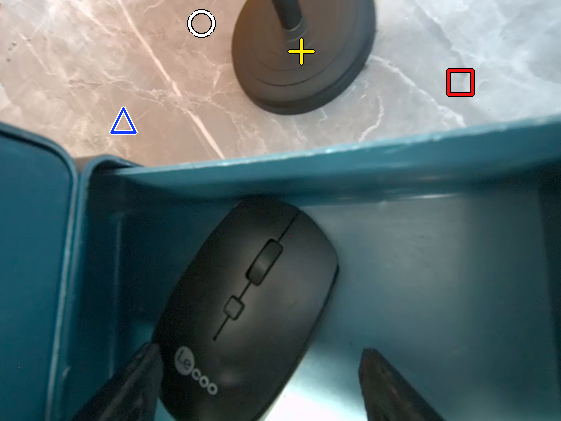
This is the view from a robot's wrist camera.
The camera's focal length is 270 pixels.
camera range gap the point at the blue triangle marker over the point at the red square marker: 9.5 cm
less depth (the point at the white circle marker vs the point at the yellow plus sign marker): The point at the yellow plus sign marker
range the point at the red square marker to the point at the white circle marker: 22.9 cm
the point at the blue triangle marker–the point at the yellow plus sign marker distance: 20.1 cm
